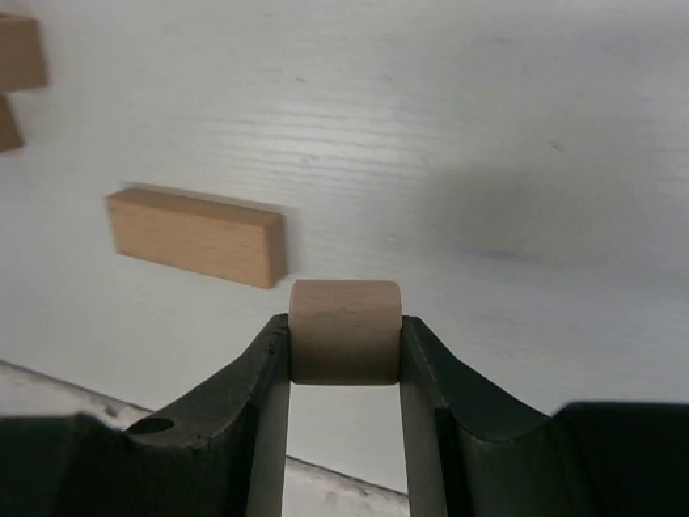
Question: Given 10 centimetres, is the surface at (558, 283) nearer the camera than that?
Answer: No

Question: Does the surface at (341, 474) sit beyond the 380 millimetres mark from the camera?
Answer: No

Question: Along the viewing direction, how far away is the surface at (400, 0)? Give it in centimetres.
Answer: 15.7 centimetres

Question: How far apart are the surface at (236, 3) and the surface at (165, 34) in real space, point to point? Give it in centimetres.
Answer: 3.7 centimetres

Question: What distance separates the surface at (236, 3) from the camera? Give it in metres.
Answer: 0.182 metres

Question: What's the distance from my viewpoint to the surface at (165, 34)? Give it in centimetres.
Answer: 20.2 centimetres

